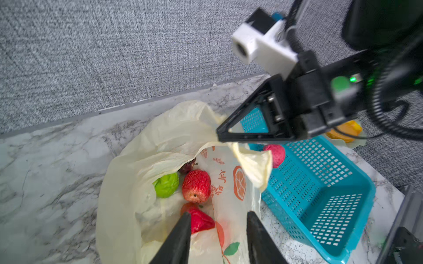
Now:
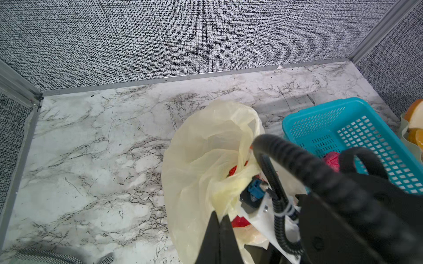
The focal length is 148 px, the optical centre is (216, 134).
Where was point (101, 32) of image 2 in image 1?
[1, 71]
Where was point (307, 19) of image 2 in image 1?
[225, 45]
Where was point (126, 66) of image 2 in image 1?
[43, 105]
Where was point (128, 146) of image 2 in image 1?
[54, 194]
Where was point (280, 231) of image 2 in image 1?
moved
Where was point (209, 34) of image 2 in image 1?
[140, 63]
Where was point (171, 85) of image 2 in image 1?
[106, 116]
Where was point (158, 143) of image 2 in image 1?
[96, 180]
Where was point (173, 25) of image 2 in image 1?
[97, 57]
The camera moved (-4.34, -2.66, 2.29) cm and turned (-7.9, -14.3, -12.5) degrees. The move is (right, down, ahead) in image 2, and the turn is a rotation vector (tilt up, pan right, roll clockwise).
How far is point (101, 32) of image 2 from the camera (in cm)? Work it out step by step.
Same point in image 1: (1, 71)
Lens distortion: small, but non-square pixels can throw off triangulation
Estimated depth ≈ 35.9 cm
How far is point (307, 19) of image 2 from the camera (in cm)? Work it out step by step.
Same point in image 1: (225, 45)
Lens distortion: small, but non-square pixels can throw off triangulation
Estimated depth ≈ 47.2 cm
